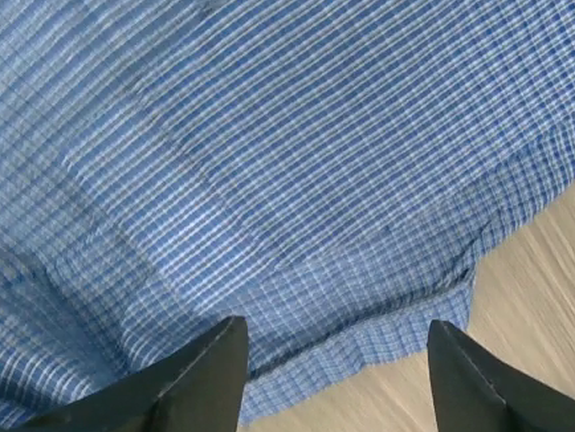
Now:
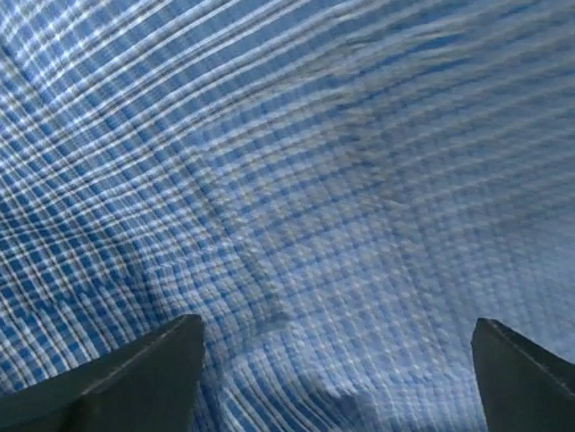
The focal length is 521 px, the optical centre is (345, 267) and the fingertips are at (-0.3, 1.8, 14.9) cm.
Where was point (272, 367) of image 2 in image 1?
[155, 310]
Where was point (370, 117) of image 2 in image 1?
[164, 110]
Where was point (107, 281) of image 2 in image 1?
[16, 281]
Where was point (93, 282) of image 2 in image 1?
[5, 285]
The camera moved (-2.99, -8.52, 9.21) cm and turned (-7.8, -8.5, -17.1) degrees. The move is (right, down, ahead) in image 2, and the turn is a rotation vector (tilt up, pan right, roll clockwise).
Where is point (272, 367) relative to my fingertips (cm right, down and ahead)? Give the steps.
In image 1: (155, 310)
Lens distortion: small
Without the rotation = (155, 310) rotated by (7.8, 8.5, 17.1) degrees = (243, 195)
Shift in y = 195 − 367 = -172 px
Pixels from centre = 195 − 267 = -72 px
Depth = (focal length × move down − pixels from centre × move ahead) / shift = (521 × (-8.52) − (-72) × 9.21) / (-172) = (-4438.92 − (-663.12)) / (-172) = -3775.8 / (-172) = 22.0 cm
Right of the camera = (x − centre x) × depth / focal length = (272 − 345) × 22.0 / 521 = -3.1 cm
Down from the camera = (y − centre y) × depth / focal length = (367 − 267) × 22.0 / 521 = 4.2 cm
Offset = (right, down, depth) − fingertips = (-3.1, 4.2, 22.0) − (-0.3, 1.8, 14.9) = (-2.8, 2.4, 7.1) cm
If I closed now, would that point be between the fingertips? no
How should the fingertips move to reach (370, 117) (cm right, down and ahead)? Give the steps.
In image 1: (164, 110)
Lens distortion: small
Without the rotation = (164, 110) rotated by (7.8, 8.5, 17.1) degrees = (303, -1)
Shift in y = -1 − 117 = -118 px
Pixels from centre = -1 − 267 = -268 px
Depth = (focal length × move down − pixels from centre × move ahead) / shift = (521 × (-8.52) − (-268) × 9.21) / (-118) = (-4438.92 − (-2468.28)) / (-118) = -1970.64 / (-118) = 16.7 cm
Right of the camera = (x − centre x) × depth / focal length = (370 − 345) × 16.7 / 521 = 0.8 cm
Down from the camera = (y − centre y) × depth / focal length = (117 − 267) × 16.7 / 521 = -4.8 cm
Offset = (right, down, depth) − fingertips = (0.8, -4.8, 16.7) − (-0.3, 1.8, 14.9) = (1.1, -6.6, 1.8) cm
If I closed now, would that point be between the fingertips? no
